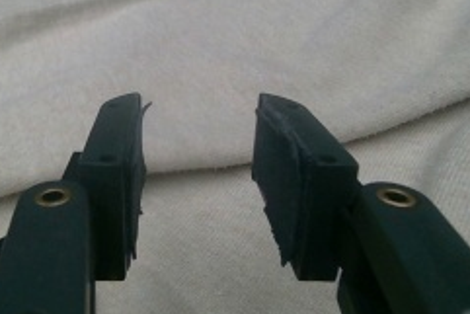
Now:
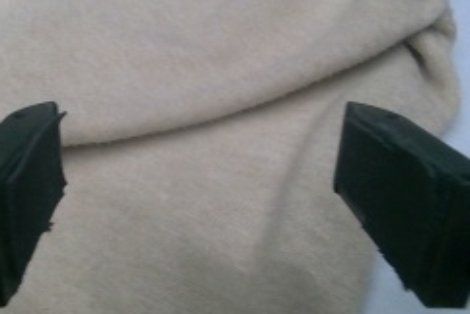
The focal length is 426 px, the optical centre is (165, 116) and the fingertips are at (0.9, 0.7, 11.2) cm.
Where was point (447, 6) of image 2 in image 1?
out of view
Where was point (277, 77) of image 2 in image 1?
[391, 107]
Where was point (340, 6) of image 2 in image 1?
[441, 36]
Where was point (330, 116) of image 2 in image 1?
[453, 150]
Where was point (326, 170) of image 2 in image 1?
[461, 206]
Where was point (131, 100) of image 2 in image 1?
[242, 126]
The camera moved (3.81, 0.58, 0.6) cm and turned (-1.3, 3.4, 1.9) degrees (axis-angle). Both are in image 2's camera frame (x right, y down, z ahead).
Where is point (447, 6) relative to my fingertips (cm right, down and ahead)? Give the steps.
Match in image 1: out of view, so can't triangulate
Depth by eye ≈ 19.2 cm
Right of the camera ≈ 12.9 cm
Down from the camera ≈ -5.0 cm
Offset = (right, down, depth) - fingertips = (12.9, -5.0, 19.2) - (0.9, 0.7, 11.2) = (12.0, -5.7, 8.0) cm
Is that point where the fingertips would close? no
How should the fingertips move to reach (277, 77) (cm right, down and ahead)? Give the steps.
Match in image 1: (391, 107)
Lens distortion: small
Corrected for the turn = (391, 107) rotated by (1.3, -3.4, -1.9) degrees = (359, 91)
Shift in x = 359 - 277 = 82 px
Pixels from centre = 359 - 165 = 194 px
Depth = (focal length * move right - pixels from centre * move ahead) / shift = (426 * 3.81 - 194 * 0.6) / 82 = (1623.06 - 116.4) / 82 = 1506.66 / 82 = 18.4 cm
Right of the camera = (x - centre x) * depth / focal length = (277 - 165) * 18.4 / 426 = 4.8 cm
Down from the camera = (y - centre y) * depth / focal length = (77 - 116) * 18.4 / 426 = -1.7 cm
Offset = (right, down, depth) - fingertips = (4.8, -1.7, 18.4) - (0.9, 0.7, 11.2) = (3.9, -2.4, 7.2) cm
Is that point where the fingertips would close? no
